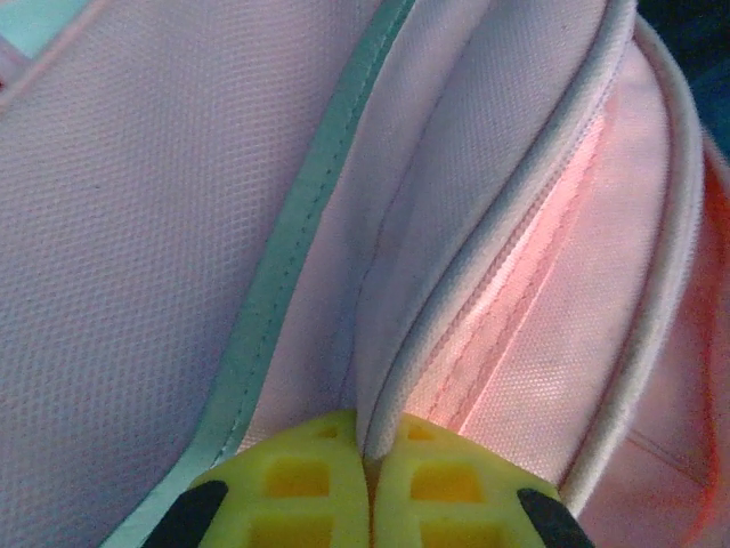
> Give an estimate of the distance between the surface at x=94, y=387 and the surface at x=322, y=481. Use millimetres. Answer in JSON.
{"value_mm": 49}
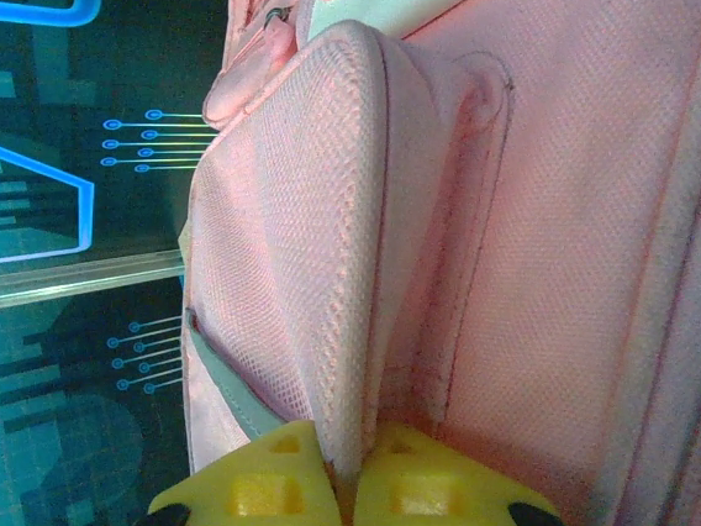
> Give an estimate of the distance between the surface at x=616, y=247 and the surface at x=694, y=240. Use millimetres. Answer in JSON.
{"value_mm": 11}
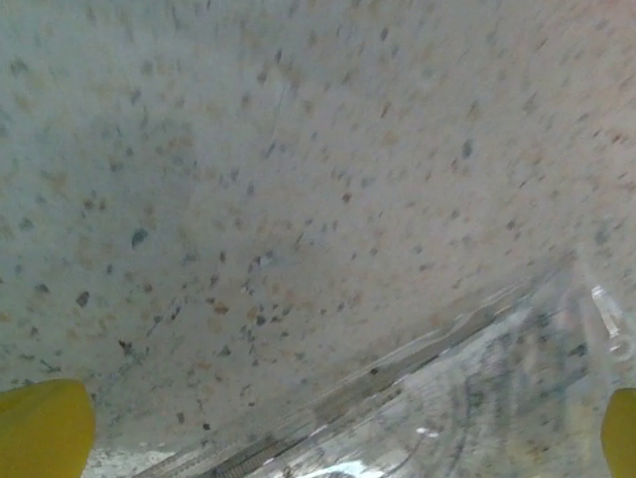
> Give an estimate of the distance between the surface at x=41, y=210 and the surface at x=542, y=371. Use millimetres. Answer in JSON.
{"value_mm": 158}
